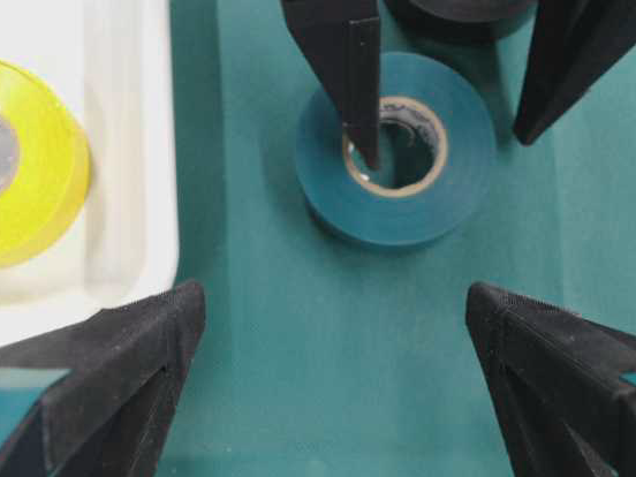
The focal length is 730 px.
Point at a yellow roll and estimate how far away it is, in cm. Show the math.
Position in the image: (2, 229)
Edge pixels: (22, 70), (22, 260)
Apparent size = 260 - 70 = 190 px
Real size ≈ 6.8 cm
Distance from the camera = focal length · real size / apparent size = 730 · 6.8 / 190 = 26.1 cm
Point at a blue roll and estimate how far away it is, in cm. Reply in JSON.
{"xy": [430, 100], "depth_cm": 26.2}
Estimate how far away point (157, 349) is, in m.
0.14
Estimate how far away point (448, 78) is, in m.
0.26
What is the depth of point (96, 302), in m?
0.27
